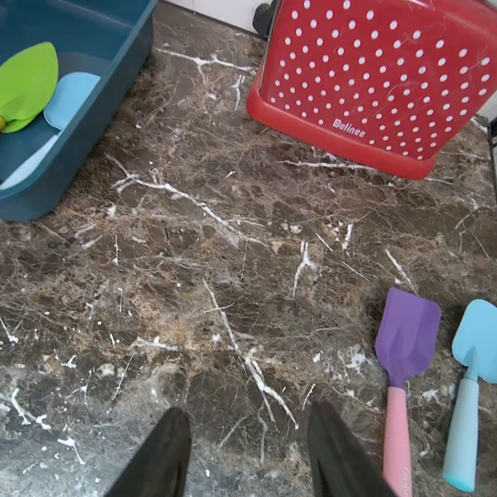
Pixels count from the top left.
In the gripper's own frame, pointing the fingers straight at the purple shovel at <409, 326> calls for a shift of 17.9 cm right and 12.5 cm down.
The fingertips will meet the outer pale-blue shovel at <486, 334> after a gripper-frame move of 28.0 cm right, 14.3 cm down and 20.6 cm forward.
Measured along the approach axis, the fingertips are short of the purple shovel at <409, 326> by 19.7 cm.
